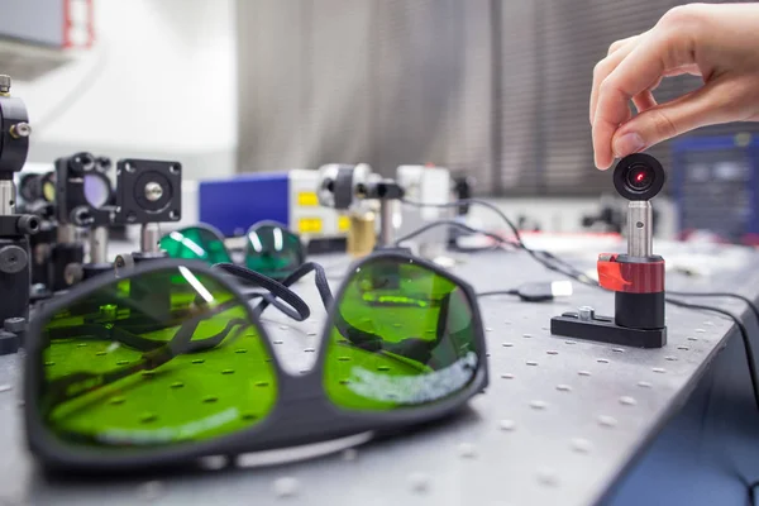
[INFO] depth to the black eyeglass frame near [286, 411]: 21.4 cm
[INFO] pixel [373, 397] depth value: 22.9 cm
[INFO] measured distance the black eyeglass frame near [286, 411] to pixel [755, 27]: 22.4 cm
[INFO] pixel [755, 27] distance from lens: 28.5 cm
